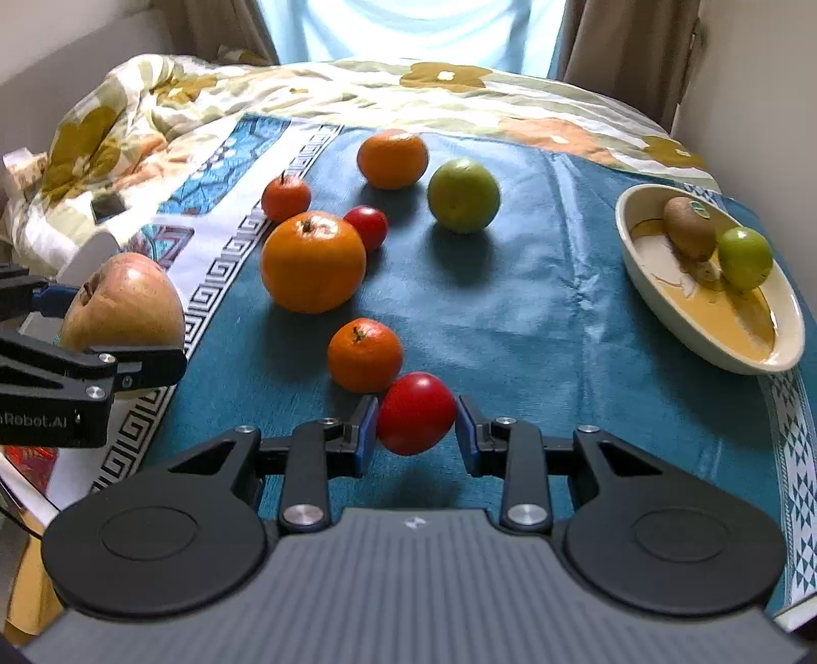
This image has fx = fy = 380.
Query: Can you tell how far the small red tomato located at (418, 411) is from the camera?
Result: ~128 mm
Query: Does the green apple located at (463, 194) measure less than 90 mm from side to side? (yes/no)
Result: Yes
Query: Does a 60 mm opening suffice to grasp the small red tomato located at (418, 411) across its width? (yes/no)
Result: Yes
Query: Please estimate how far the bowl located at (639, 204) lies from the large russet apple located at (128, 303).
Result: ~359 mm
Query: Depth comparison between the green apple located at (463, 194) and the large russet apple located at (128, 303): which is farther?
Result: The green apple
